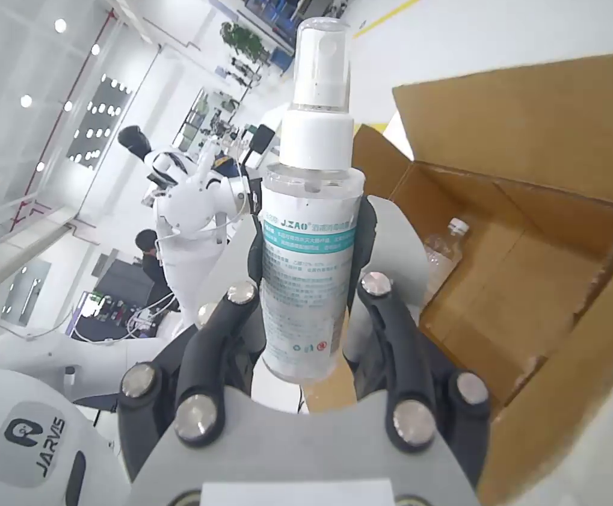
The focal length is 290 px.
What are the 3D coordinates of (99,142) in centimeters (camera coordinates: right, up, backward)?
(-487.3, 256.9, -641.5)

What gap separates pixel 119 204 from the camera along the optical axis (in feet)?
22.604

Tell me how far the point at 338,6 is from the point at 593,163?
5.649m

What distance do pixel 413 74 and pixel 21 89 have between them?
6384 mm

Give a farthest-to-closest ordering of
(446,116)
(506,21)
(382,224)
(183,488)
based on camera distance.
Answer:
(506,21), (446,116), (382,224), (183,488)

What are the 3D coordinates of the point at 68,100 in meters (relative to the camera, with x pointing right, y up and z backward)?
(-5.228, 3.287, -5.778)

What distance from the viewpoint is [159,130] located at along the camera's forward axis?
6.513m

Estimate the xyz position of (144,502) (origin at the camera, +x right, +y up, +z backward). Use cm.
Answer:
(-2.8, -4.3, -5.0)

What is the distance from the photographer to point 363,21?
10.835ft

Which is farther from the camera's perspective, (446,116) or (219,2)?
(219,2)

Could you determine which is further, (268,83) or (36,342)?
(268,83)

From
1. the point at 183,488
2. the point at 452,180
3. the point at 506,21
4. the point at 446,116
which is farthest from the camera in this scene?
the point at 506,21

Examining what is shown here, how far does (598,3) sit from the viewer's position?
921 millimetres

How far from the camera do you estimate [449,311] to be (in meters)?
0.479

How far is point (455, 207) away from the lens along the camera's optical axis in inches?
20.05

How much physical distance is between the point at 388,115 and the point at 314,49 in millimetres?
2213

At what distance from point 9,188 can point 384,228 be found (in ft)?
27.210

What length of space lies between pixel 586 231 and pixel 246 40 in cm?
670.3

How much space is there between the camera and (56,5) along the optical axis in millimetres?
3974

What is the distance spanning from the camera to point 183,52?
232.20 inches

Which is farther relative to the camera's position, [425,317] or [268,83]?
[268,83]

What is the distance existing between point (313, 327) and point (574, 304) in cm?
39.1

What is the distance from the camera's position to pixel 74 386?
1.625 ft
